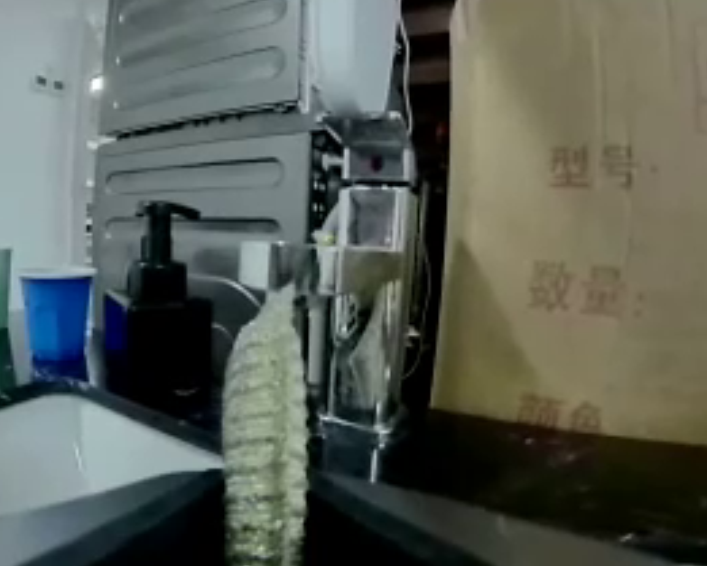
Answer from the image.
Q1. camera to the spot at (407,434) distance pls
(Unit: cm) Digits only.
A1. 25.3

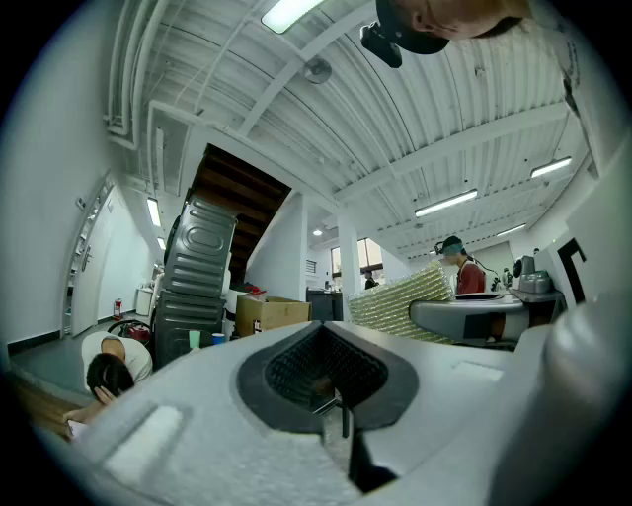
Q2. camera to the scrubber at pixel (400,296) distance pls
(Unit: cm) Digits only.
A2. 14.9

